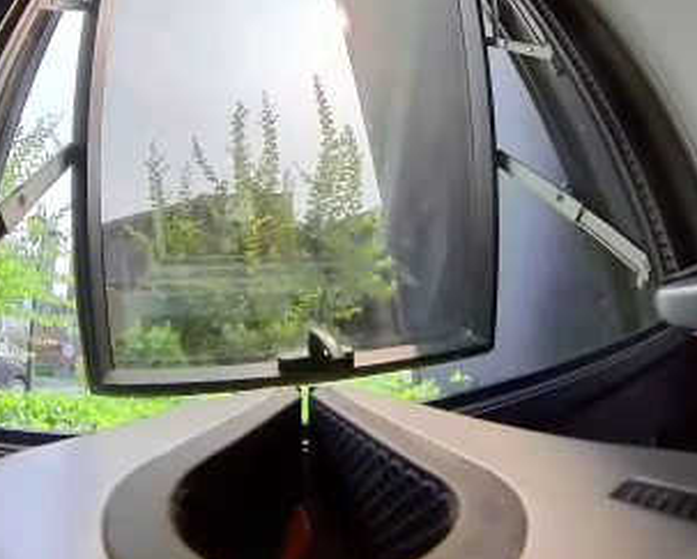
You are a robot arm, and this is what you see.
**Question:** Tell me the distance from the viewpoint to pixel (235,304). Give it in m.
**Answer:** 0.54

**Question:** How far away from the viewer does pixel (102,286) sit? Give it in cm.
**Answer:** 45

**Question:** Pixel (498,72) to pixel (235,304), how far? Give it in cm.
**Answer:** 62

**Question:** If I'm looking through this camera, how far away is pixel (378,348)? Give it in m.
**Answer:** 0.63

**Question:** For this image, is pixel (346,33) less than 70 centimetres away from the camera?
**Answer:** yep

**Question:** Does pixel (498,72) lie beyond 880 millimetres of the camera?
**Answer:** nope

